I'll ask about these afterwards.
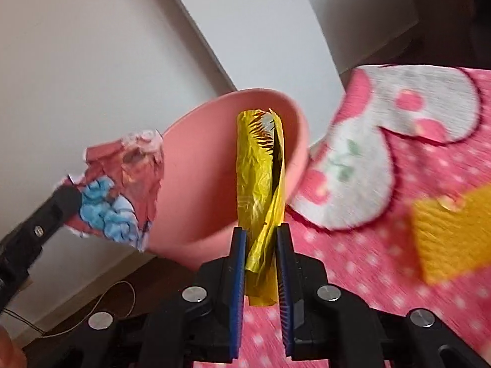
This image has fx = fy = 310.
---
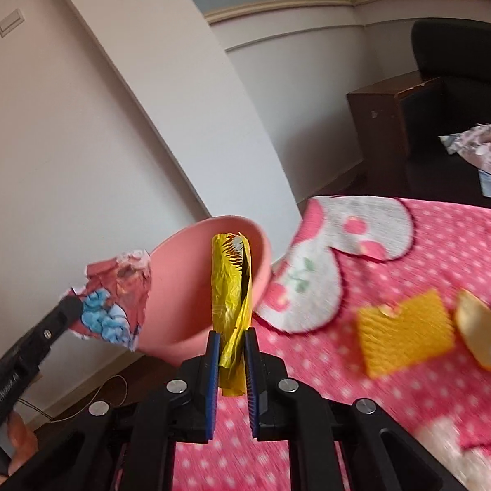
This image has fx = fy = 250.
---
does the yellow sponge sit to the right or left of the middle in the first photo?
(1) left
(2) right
2

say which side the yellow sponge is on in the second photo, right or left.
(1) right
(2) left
1

